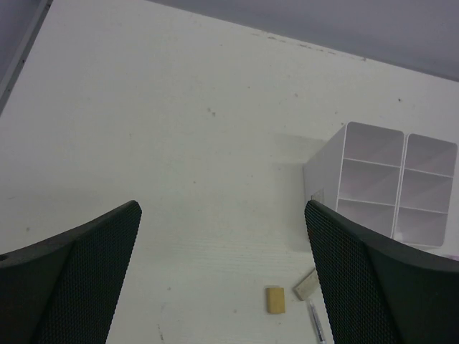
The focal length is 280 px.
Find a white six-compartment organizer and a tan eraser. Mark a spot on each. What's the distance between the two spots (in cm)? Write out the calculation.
White six-compartment organizer: pixel (386, 178), depth ≈ 41.0 cm
Tan eraser: pixel (275, 294), depth ≈ 38.0 cm
Offset across the image ≈ 23.1 cm
Depth offset = 41.0 − 38.0 = 3.0 cm
Straight-line distance = √(offset across the image² + depth offset²) = √(23.1² + 3.0²) = 23.3 cm
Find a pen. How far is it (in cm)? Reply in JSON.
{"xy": [316, 322], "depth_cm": 38.8}
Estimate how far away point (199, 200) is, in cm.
41.8
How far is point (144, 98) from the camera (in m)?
0.462
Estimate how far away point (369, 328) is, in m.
0.082
